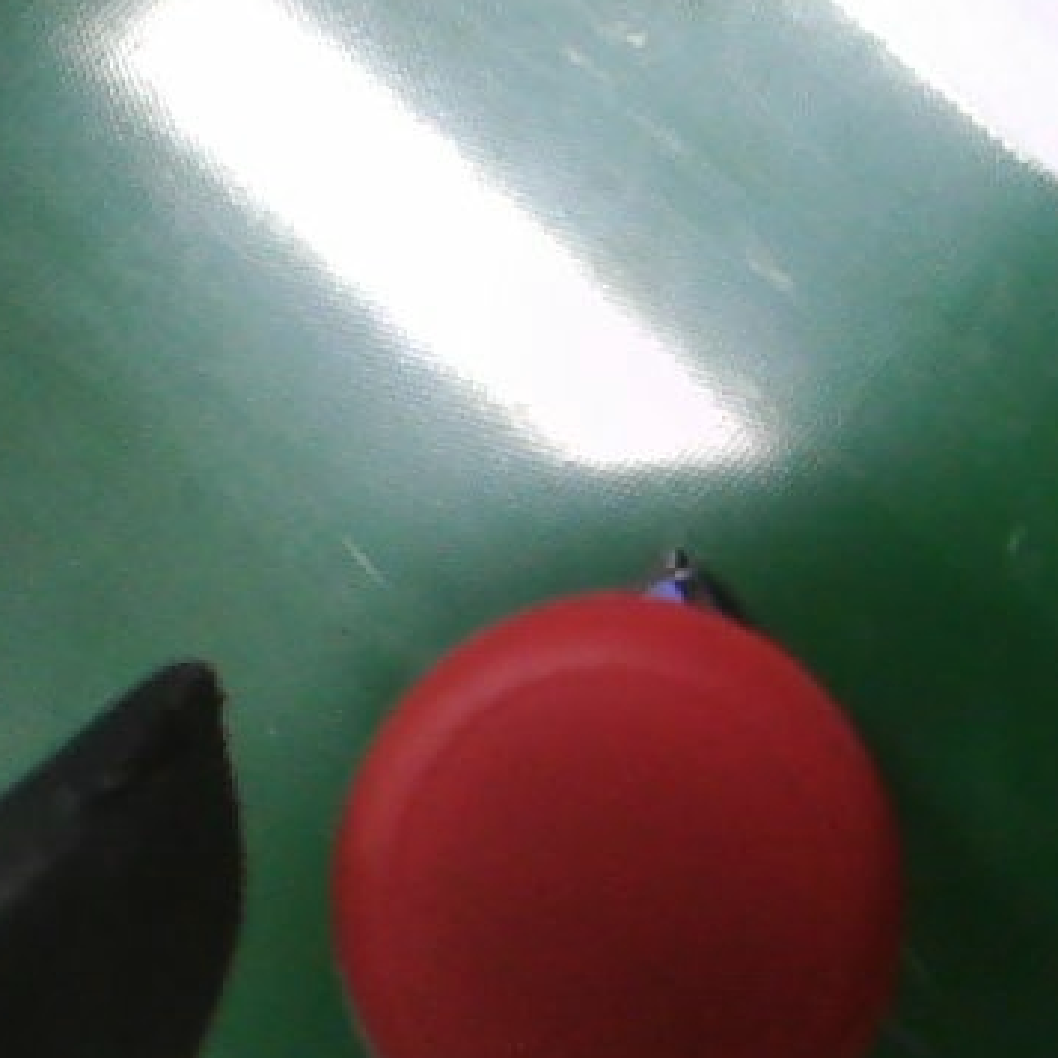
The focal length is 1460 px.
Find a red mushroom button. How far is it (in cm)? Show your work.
Position in the image: (616, 842)
Endpoints: (337, 833), (899, 833)
Apparent size = 899 - 337 = 562 px
Actual size ≈ 4.4 cm
Depth = focal length * actual size / apparent size = 1460 * 4.4 / 562 = 11.4 cm
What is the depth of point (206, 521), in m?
0.173
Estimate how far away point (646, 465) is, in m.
0.173
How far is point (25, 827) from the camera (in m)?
0.087
